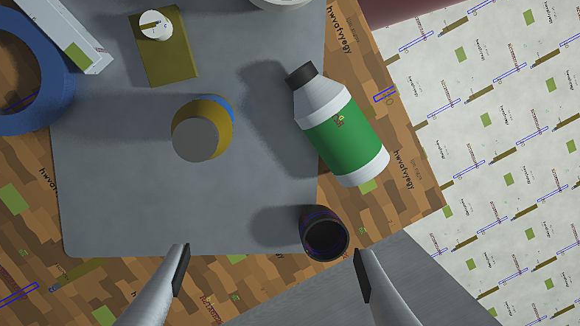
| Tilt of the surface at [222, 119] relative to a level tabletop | 68° |
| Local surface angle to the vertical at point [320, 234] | 90° |
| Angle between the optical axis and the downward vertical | 17° |
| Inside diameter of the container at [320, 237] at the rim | 4.3cm |
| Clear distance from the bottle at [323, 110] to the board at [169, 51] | 8.2cm |
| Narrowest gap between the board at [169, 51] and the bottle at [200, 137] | 1.8cm |
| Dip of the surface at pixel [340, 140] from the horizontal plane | 14° |
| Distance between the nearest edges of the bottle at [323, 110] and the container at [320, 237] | 3.1cm |
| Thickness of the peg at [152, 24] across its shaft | 2.2cm |
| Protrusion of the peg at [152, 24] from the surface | 2.8cm |
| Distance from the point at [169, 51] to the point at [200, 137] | 13.1cm |
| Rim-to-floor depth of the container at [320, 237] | 3.5cm |
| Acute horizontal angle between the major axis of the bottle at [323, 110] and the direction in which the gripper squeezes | 53° |
